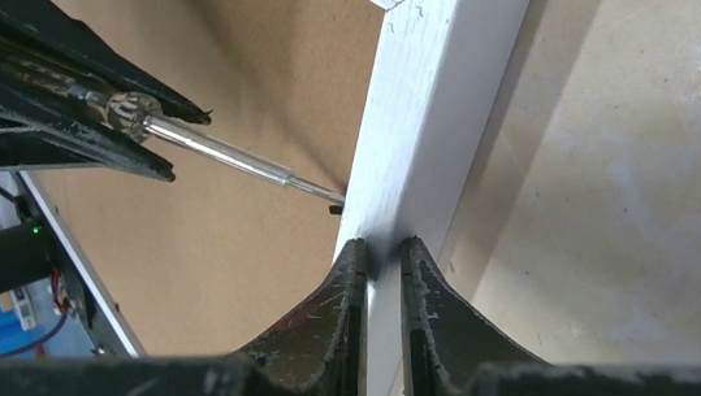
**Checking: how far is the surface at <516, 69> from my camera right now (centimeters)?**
12.4 cm.

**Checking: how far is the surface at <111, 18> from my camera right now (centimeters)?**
29.0 cm.

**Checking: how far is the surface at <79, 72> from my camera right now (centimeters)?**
16.7 cm.

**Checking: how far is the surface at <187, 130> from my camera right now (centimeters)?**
16.8 cm.

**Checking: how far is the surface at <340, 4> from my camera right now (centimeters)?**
15.3 cm.

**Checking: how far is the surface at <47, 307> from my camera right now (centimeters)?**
84.1 cm.

